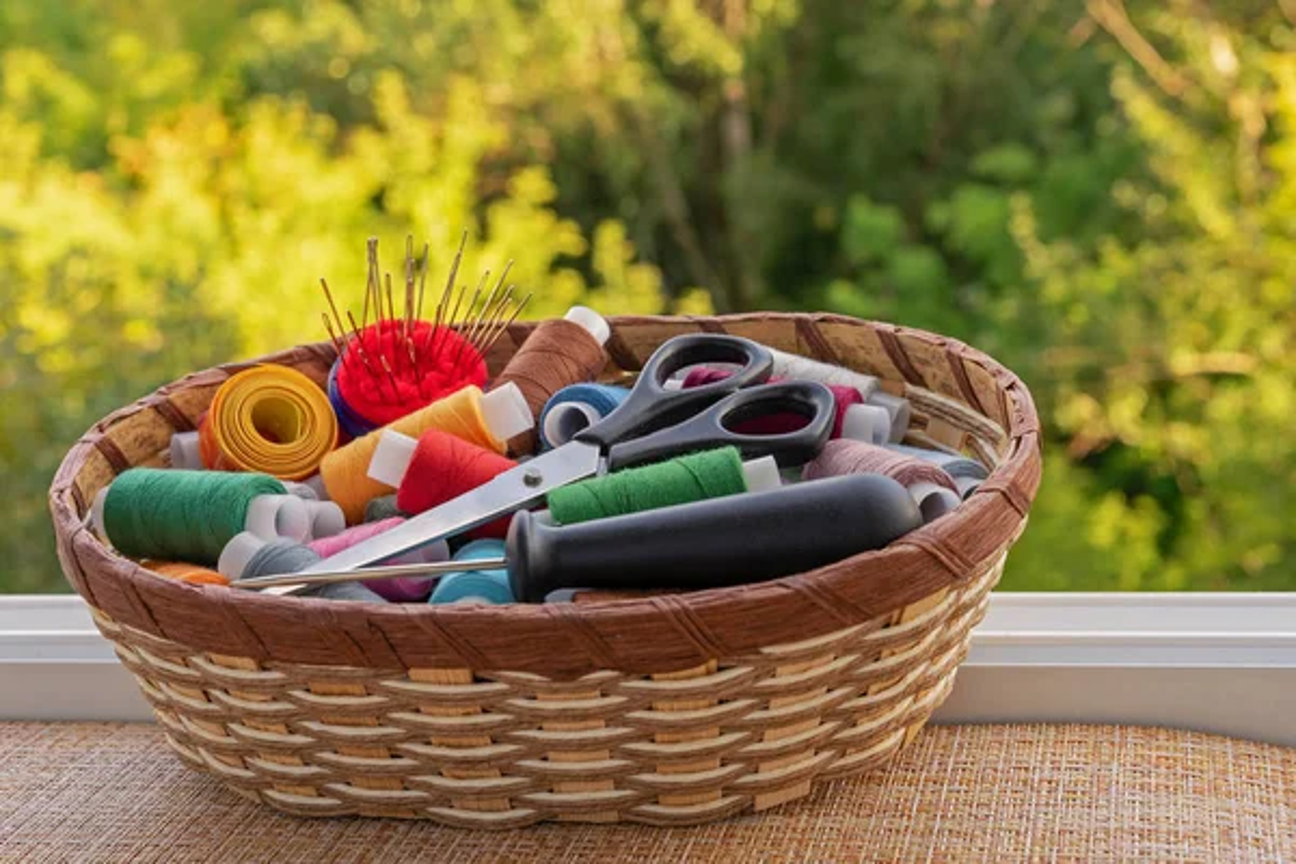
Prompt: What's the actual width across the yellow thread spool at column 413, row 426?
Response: 2.0 centimeters

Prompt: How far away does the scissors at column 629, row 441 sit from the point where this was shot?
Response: 76.6 centimeters

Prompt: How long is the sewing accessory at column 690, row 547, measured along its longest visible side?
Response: 17.8 centimeters

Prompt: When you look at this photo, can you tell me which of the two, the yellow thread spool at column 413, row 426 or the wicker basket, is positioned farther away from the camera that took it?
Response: the yellow thread spool

